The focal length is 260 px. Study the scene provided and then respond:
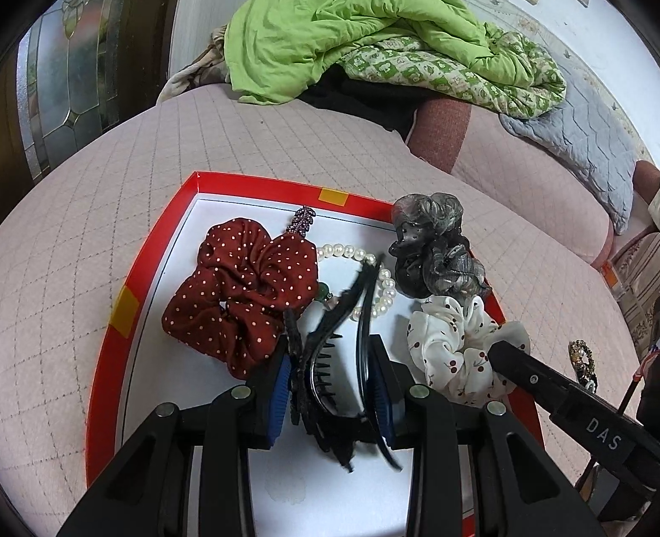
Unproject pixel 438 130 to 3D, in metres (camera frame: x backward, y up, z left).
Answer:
(-0.467, 0.297, -0.233)

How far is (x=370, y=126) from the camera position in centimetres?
46.7

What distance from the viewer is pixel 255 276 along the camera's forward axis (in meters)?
0.14

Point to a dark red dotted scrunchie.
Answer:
[244, 289]

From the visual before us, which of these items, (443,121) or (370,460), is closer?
(370,460)

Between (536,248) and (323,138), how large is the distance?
0.45 m

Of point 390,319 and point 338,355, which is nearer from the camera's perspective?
point 338,355

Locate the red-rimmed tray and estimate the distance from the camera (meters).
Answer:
(135, 289), 0.119 meters

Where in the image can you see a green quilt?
(354, 39)

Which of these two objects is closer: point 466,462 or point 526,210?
point 466,462

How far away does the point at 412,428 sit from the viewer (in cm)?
6.4

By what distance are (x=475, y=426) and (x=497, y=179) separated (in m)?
0.60

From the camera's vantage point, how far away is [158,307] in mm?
135

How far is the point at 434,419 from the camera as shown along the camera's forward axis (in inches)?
2.43

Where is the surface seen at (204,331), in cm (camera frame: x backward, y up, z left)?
(-11.0, -3.0, 5.9)

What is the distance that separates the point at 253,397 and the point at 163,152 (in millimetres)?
329

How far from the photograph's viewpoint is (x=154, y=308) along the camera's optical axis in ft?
0.44

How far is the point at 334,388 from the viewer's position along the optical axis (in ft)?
0.44

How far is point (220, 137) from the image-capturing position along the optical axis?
0.31m

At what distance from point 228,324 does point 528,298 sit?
34.6 cm
